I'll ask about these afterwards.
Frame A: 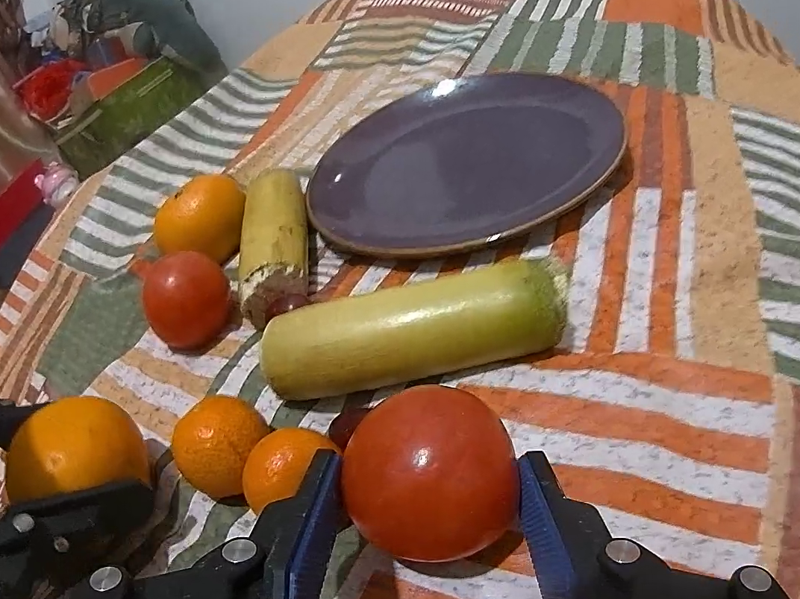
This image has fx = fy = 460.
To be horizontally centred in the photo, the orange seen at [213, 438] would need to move right.
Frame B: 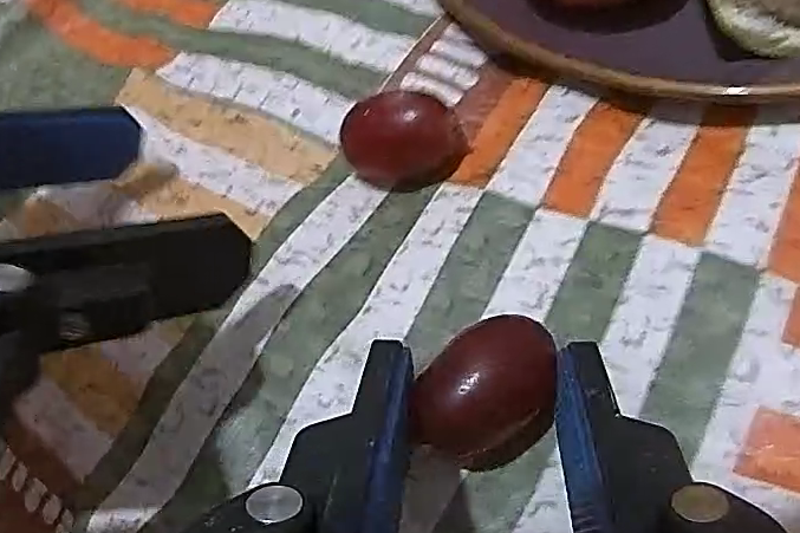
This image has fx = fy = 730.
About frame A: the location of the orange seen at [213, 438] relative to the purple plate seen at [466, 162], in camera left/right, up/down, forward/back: 9.3 cm left, 14.0 cm down and 11.7 cm back
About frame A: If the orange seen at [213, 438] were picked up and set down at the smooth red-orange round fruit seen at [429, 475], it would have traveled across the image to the right.
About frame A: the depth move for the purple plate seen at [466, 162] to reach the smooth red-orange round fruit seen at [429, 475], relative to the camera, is closer
